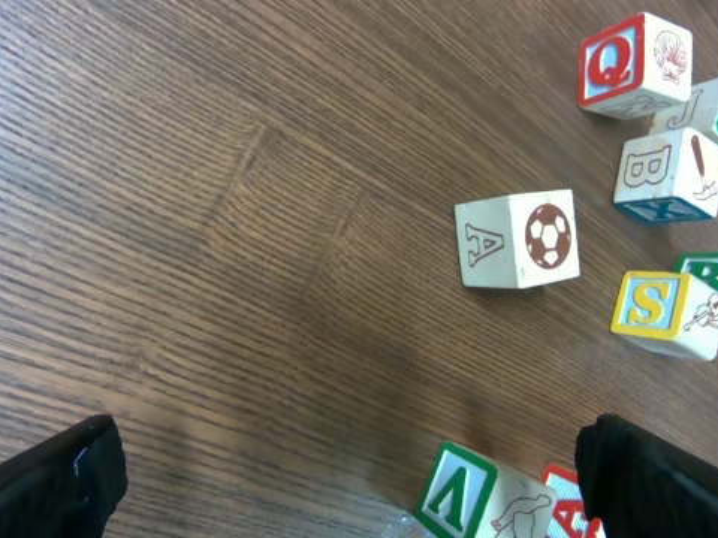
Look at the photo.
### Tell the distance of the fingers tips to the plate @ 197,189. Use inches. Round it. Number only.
No plate in this image

